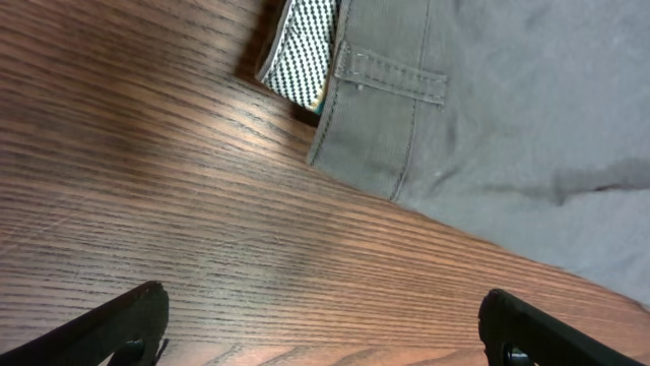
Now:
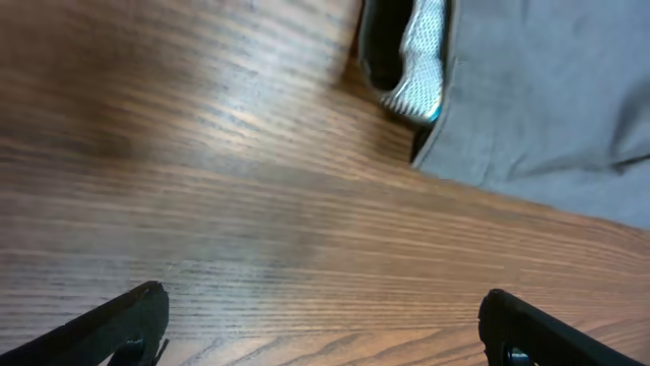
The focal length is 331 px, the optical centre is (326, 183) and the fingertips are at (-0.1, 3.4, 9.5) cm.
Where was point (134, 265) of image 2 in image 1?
[163, 265]
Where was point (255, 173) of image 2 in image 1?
[287, 180]
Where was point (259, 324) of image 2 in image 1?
[278, 333]
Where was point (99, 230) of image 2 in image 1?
[132, 228]
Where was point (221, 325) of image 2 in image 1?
[242, 331]
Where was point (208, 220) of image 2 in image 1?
[237, 224]
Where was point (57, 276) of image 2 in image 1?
[89, 271]
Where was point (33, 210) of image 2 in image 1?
[73, 205]
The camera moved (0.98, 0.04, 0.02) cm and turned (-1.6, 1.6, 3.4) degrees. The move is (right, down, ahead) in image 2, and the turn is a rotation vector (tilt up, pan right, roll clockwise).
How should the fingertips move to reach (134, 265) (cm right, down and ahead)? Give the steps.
Same point in image 1: (163, 265)
Lens distortion: small
With the camera's turn undone = (163, 265) rotated by (1.6, -1.6, -3.4) degrees = (157, 266)
Parallax in x = 157 - 134 = 23 px
Pixels from centre = 157 - 326 = -169 px
Depth = (focal length * move right - pixels from centre * move ahead) / parallax = (331 * 0.98 - (-169) * 0.02) / 23 = (324.38 - (-3.38)) / 23 = 327.76 / 23 = 14.3 cm
Right of the camera = (x - centre x) * depth / focal length = (134 - 326) * 14.3 / 331 = -8.3 cm
Down from the camera = (y - centre y) * depth / focal length = (265 - 183) * 14.3 / 331 = 3.5 cm
From the fingertips = (right, down, depth) - fingertips = (-8.3, 3.5, 14.3) - (-0.1, 3.4, 9.5) = (-8.2, 0.1, 4.8) cm
Is that point where the fingertips would close? no
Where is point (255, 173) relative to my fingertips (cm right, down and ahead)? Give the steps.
Same point in image 1: (287, 180)
Lens distortion: small
With the camera's turn undone = (287, 180) rotated by (1.6, -1.6, -3.4) degrees = (277, 173)
Parallax in x = 277 - 255 = 22 px
Pixels from centre = 277 - 326 = -49 px
Depth = (focal length * move right - pixels from centre * move ahead) / parallax = (331 * 0.98 - (-49) * 0.02) / 22 = (324.38 - (-0.98)) / 22 = 325.36 / 22 = 14.8 cm
Right of the camera = (x - centre x) * depth / focal length = (255 - 326) * 14.8 / 331 = -3.2 cm
Down from the camera = (y - centre y) * depth / focal length = (173 - 183) * 14.8 / 331 = -0.4 cm
From the fingertips = (right, down, depth) - fingertips = (-3.2, -0.4, 14.8) - (-0.1, 3.4, 9.5) = (-3.1, -3.8, 5.3) cm
Is that point where the fingertips would close? no
